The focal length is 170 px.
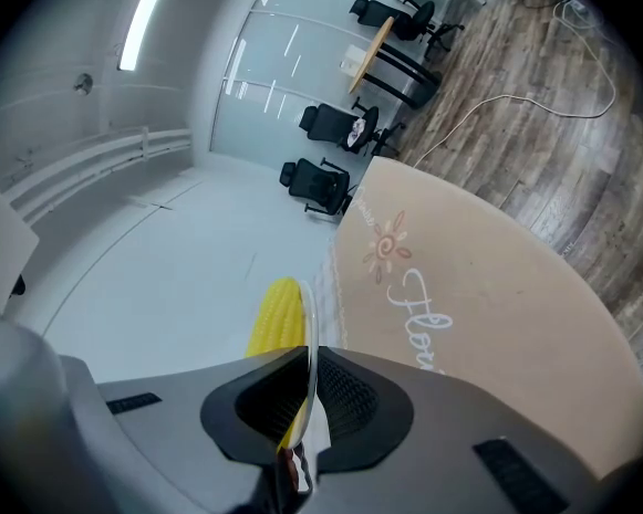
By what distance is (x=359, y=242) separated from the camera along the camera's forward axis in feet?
1.048

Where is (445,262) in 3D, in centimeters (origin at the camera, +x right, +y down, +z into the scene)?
(12.3, 0.4, 14.5)

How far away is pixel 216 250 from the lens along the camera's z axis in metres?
1.067

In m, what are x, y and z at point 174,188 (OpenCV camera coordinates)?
(-1.497, -0.731, 1.298)

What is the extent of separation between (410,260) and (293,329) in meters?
0.156

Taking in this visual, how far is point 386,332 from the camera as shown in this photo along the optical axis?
0.183 meters

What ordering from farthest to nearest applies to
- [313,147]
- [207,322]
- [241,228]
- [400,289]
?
[313,147] > [241,228] > [207,322] > [400,289]

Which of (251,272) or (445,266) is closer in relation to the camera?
(445,266)

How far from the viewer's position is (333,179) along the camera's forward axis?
2.081 m

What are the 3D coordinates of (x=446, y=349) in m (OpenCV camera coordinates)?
(0.109, 0.078, 0.112)

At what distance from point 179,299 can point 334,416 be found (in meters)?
1.009

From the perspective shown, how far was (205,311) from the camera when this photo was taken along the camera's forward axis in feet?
2.442

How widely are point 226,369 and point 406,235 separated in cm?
23.0

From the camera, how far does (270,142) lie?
2016mm

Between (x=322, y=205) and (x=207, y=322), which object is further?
(x=322, y=205)

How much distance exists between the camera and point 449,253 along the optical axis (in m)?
0.143

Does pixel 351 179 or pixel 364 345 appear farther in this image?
pixel 351 179

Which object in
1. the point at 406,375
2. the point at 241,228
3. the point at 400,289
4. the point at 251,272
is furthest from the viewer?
the point at 241,228

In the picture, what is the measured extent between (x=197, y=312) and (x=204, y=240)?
1.927ft

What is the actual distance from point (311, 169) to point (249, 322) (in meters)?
1.944

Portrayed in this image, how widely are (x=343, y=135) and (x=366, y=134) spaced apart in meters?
0.366

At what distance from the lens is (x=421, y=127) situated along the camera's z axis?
1364mm

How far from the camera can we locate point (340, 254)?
379mm
